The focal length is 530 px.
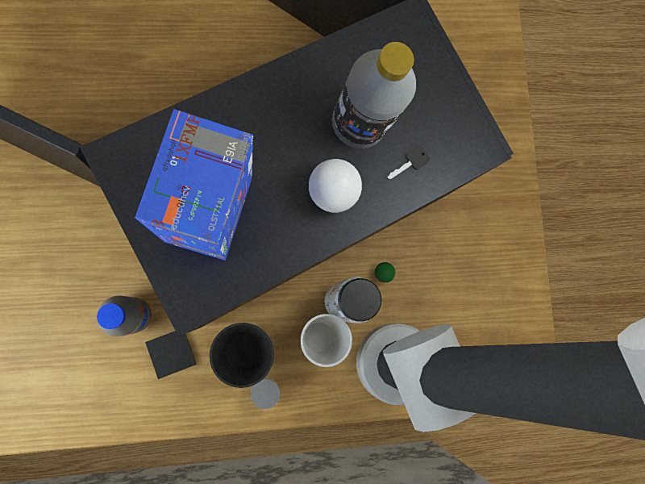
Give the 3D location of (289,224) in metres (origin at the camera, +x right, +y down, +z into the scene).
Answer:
(-0.036, -0.019, 0.586)

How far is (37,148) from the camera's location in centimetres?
66.4

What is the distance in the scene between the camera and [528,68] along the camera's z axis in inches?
65.69

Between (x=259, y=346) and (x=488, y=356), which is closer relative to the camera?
(x=488, y=356)

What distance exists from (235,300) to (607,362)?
0.352 metres

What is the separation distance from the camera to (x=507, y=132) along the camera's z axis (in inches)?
34.44

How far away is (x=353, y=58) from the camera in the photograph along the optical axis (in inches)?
24.44

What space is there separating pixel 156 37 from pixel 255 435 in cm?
102.5

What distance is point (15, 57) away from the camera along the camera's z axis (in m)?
0.781

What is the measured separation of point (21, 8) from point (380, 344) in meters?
0.724

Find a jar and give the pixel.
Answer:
[353,300]

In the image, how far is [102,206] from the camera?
0.771 meters

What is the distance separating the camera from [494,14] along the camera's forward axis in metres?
0.899

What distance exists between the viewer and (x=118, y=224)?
2.530 ft

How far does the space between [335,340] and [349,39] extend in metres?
0.409

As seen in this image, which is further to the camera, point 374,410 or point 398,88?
point 374,410

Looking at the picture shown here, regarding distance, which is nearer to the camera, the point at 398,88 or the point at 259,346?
the point at 398,88

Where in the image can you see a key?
[413,160]

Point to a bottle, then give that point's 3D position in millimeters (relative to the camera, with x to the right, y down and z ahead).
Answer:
(374, 95), at (48, -134, 488)

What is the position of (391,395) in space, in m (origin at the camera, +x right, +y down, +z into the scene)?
(0.098, 0.219, 0.760)

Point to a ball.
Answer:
[334, 185]
